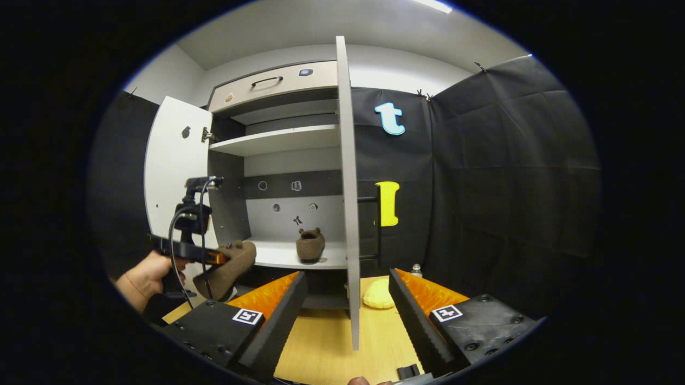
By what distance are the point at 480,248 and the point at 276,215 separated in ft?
3.570

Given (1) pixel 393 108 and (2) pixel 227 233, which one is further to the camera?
(1) pixel 393 108

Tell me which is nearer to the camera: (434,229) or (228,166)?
(228,166)

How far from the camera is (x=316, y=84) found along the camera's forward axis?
43.5cm

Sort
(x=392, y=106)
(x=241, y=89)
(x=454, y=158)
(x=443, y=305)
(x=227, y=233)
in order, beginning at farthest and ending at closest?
1. (x=392, y=106)
2. (x=454, y=158)
3. (x=227, y=233)
4. (x=241, y=89)
5. (x=443, y=305)

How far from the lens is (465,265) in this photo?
2.545 ft

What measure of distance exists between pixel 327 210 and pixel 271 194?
0.273 m

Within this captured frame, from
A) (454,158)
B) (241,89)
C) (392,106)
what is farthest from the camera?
(392,106)

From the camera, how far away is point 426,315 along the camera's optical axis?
6.3cm

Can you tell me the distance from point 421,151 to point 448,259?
0.877m

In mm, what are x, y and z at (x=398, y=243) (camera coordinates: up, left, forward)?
(-412, -396, 1132)

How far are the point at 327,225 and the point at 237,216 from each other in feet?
1.358

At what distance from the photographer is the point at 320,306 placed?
1.562 ft

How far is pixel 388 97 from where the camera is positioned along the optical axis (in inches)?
43.17

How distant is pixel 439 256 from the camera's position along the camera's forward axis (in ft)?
3.386

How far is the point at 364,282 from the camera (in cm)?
85.2

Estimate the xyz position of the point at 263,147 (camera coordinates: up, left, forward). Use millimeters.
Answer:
(198, 302, 593)

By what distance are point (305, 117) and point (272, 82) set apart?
0.977ft

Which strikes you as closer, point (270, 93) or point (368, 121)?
point (270, 93)

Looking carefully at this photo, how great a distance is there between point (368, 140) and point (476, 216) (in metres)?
0.849

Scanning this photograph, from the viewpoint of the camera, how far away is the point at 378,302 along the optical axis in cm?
59.2

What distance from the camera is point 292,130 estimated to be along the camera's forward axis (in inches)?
18.44

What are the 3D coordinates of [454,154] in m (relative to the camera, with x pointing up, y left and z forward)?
(0.277, -0.706, 0.912)
